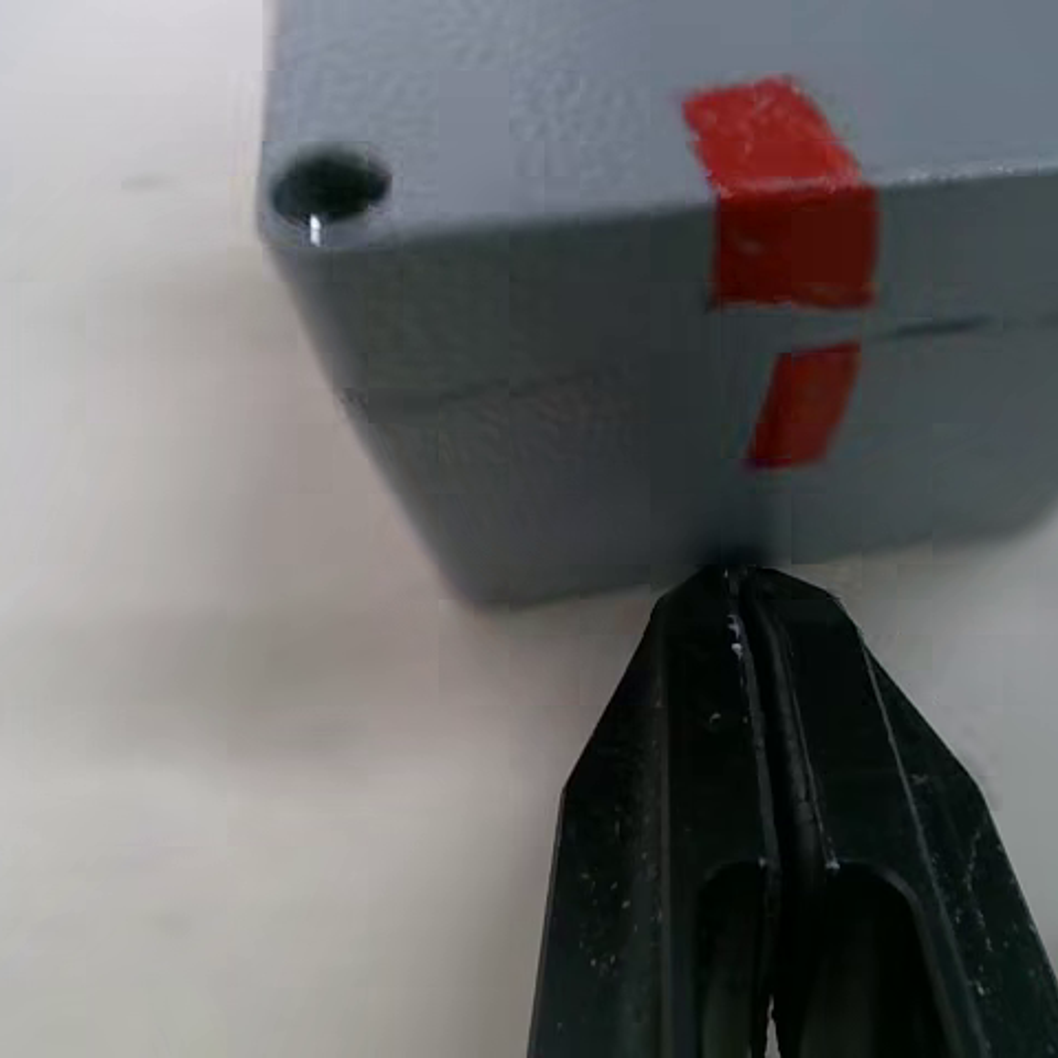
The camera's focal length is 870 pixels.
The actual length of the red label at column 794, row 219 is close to 1.6cm.
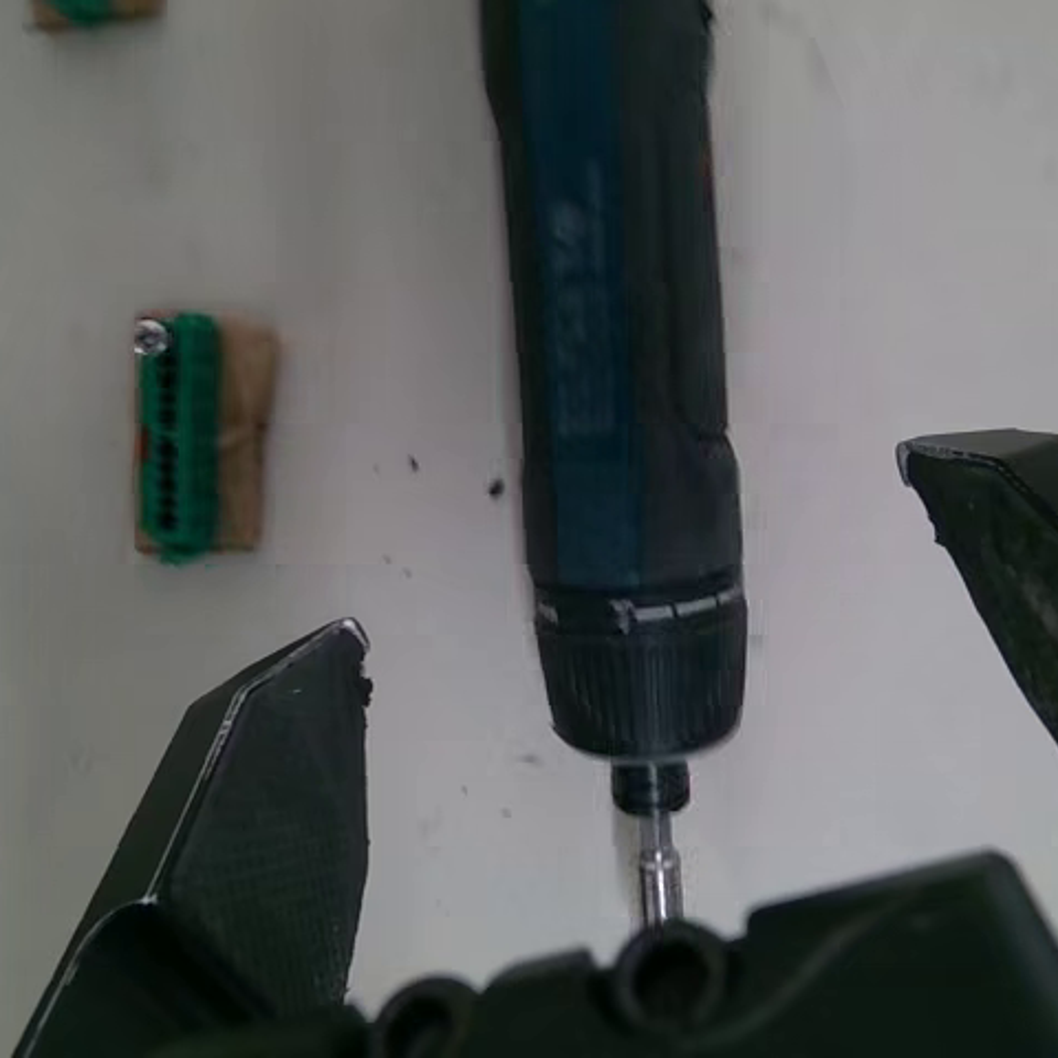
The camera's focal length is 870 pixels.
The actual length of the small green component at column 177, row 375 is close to 4.7cm.
